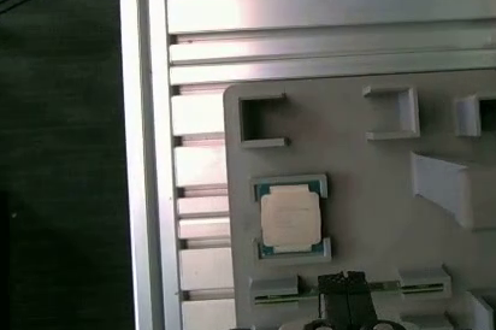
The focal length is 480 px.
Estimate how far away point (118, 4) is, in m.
1.230
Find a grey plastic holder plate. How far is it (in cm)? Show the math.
Pixel: (388, 234)
Edge pixels: (365, 76), (377, 308)
Size in the image = sqrt((377 - 365)**2 + (308 - 76)**2) = 232 px
Real size ~ 17.8 cm
Distance from the camera = focal length * real size / size in the image = 480 * 17.8 / 232 = 36.8 cm
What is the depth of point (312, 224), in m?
0.350
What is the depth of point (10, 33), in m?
1.220
